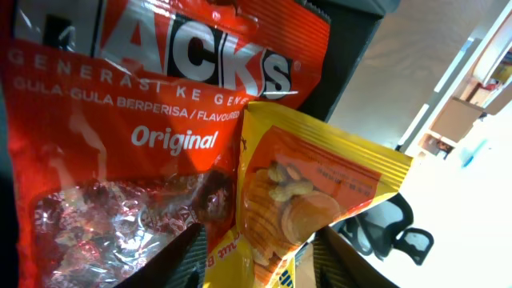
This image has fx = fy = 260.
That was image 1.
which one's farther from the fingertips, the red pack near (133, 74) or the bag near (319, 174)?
red pack
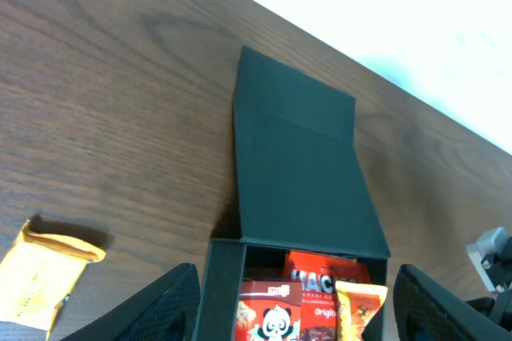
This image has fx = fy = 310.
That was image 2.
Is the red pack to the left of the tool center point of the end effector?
Yes.
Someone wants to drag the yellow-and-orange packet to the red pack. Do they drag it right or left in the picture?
left
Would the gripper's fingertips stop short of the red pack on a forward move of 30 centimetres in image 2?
No.
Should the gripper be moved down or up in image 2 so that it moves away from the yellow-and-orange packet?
up
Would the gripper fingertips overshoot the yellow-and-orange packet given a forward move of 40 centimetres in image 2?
Yes.
